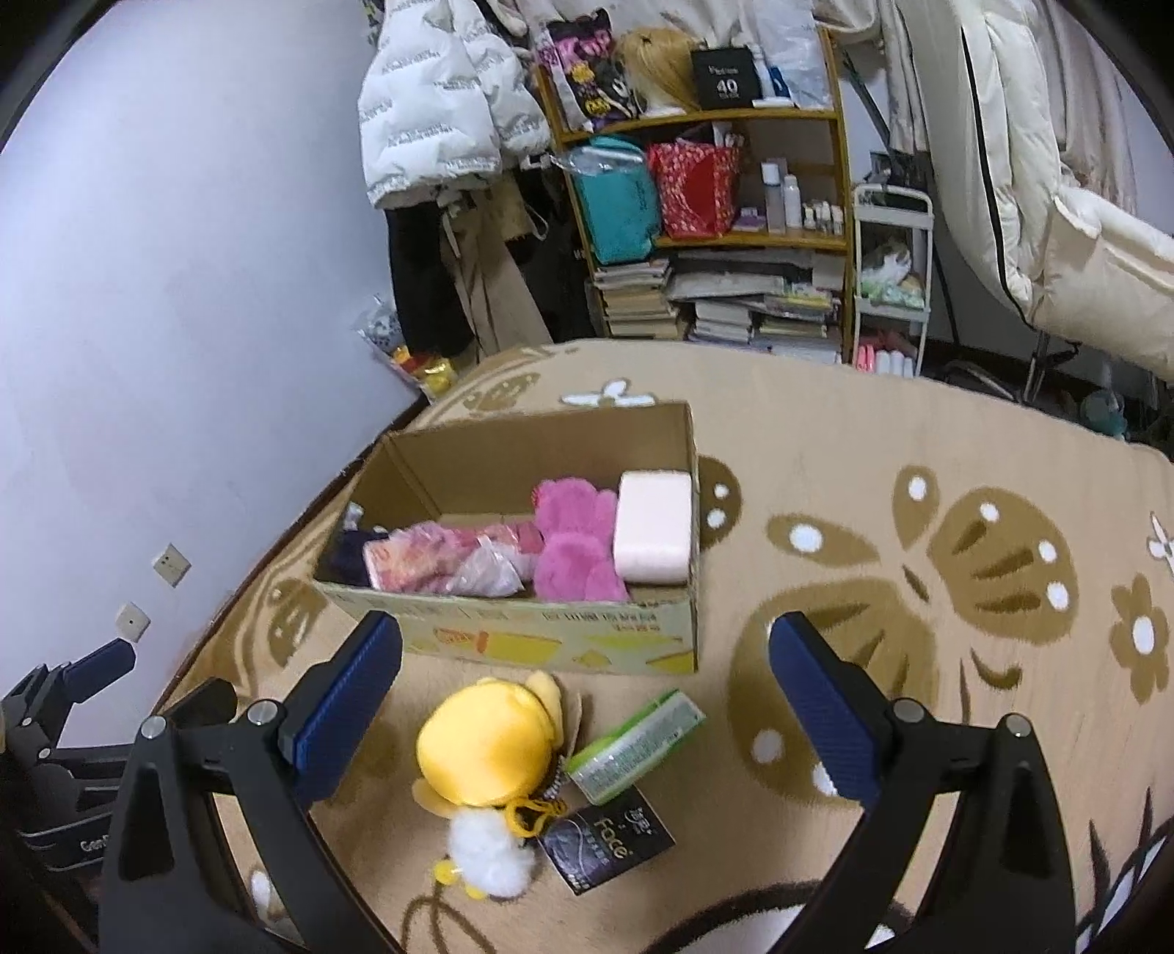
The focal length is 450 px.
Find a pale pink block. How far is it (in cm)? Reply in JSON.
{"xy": [654, 525], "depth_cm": 29.4}
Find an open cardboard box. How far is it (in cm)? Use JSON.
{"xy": [558, 646], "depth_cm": 25.6}
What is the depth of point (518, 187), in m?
1.024
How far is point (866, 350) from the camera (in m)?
1.000
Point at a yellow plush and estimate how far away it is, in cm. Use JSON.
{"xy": [489, 749], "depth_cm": 22.6}
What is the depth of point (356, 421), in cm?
125.6
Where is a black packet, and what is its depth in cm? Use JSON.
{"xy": [606, 841], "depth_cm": 19.2}
